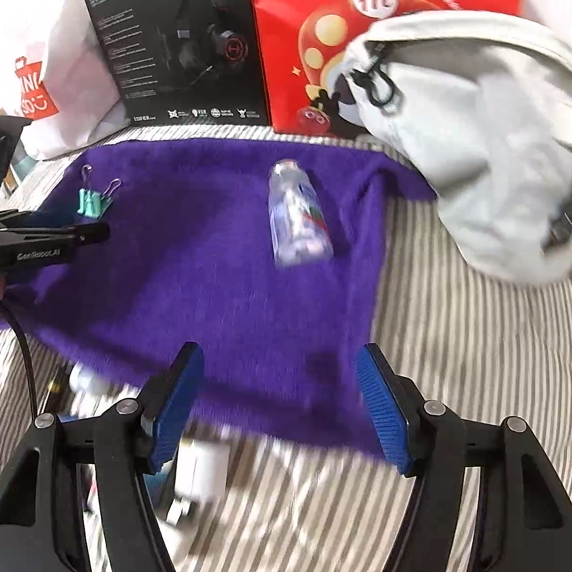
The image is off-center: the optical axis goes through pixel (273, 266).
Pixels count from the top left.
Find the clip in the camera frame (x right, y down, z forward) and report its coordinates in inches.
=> (-7.5, -2.8, 10.1)
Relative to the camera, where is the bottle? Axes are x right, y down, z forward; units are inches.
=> (0.5, -1.5, 7.6)
